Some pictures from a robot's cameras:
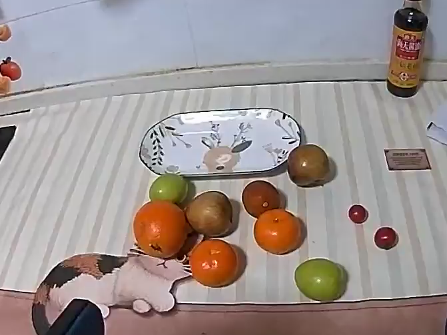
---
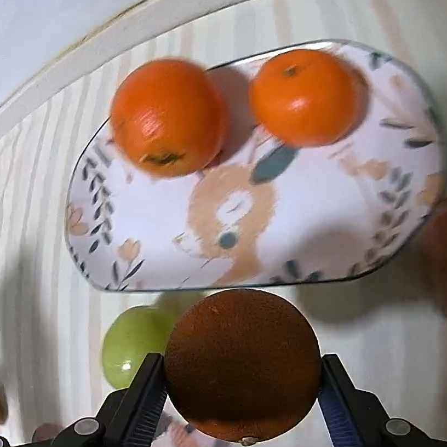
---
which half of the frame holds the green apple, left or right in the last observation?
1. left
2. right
1
